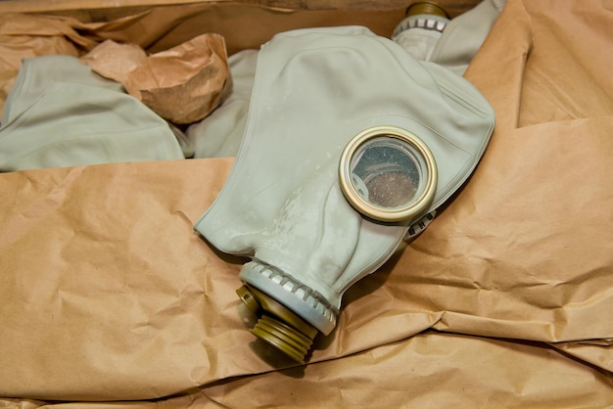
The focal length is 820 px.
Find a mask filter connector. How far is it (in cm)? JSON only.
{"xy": [278, 324], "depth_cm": 51.5}
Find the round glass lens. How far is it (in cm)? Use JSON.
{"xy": [387, 172], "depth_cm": 52.7}
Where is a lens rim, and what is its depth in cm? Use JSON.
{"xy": [378, 209], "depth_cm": 50.4}
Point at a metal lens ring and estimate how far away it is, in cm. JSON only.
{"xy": [388, 174], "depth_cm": 52.7}
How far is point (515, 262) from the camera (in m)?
0.541
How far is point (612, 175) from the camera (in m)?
0.530
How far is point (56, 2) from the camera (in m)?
0.691
